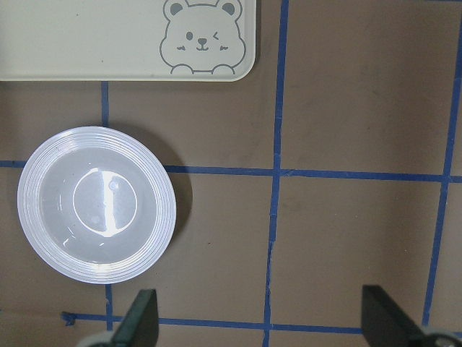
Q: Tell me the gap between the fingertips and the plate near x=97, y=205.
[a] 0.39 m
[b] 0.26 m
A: a
